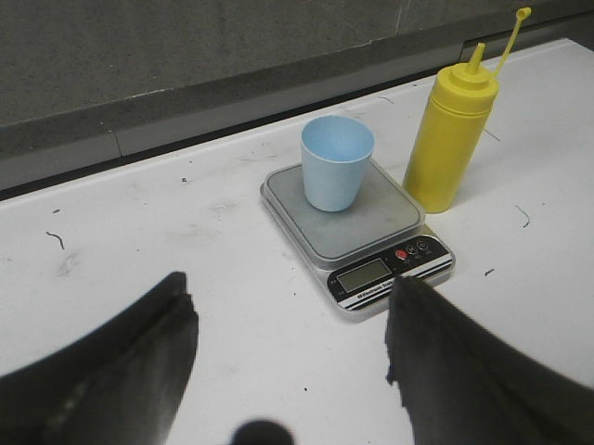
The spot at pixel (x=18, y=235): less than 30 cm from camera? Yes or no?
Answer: no
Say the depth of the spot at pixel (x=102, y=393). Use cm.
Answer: around 7.1 cm
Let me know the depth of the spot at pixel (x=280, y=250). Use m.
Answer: around 0.502 m
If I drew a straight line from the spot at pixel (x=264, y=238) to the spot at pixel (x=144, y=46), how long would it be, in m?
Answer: around 0.274 m
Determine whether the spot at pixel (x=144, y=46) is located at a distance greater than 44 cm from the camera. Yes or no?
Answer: yes
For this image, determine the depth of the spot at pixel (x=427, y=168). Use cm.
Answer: around 51.2 cm
